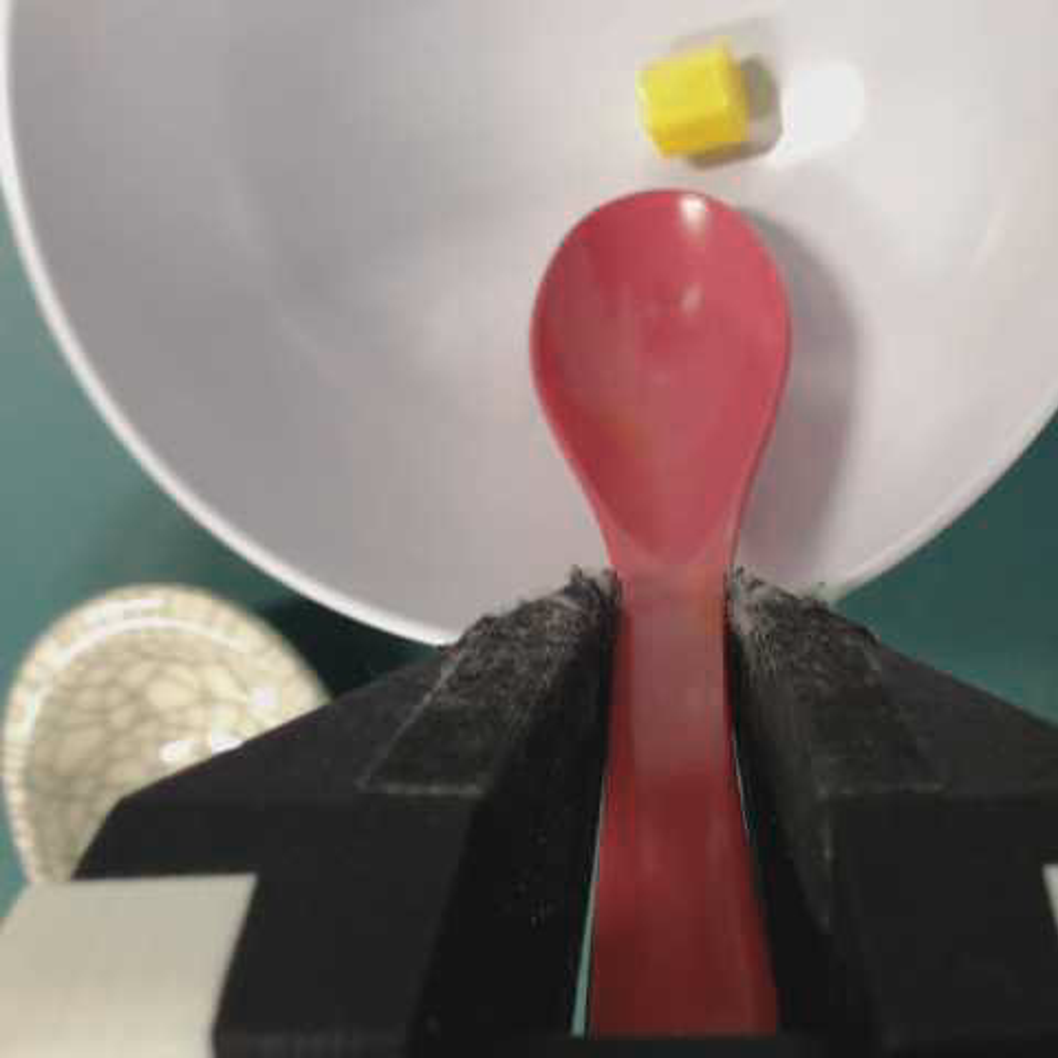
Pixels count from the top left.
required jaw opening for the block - 0.017 m.
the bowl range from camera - 0.218 m.
